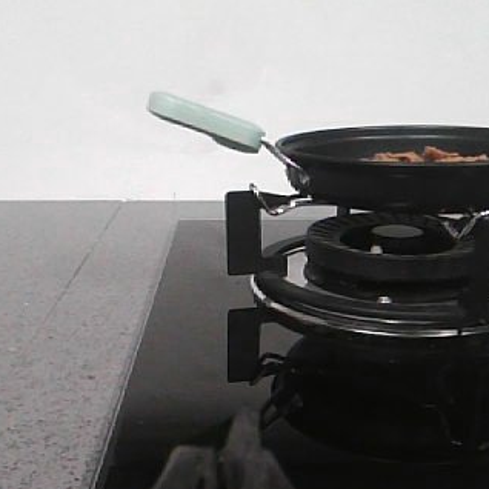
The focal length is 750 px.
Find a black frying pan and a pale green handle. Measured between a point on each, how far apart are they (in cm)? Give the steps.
Black frying pan: pixel (332, 168), depth ≈ 38.6 cm
Pale green handle: pixel (234, 133), depth ≈ 39.6 cm
Gap in the image plane ≈ 5.4 cm
Depth gap = 39.6 - 38.6 = 1.0 cm
Distance = √(gap in the image plane² + depth gap²) = √(5.4² + 1.0²) = 5.5 cm
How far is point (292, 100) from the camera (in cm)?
68.8
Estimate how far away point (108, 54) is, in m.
0.673
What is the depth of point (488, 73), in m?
0.677
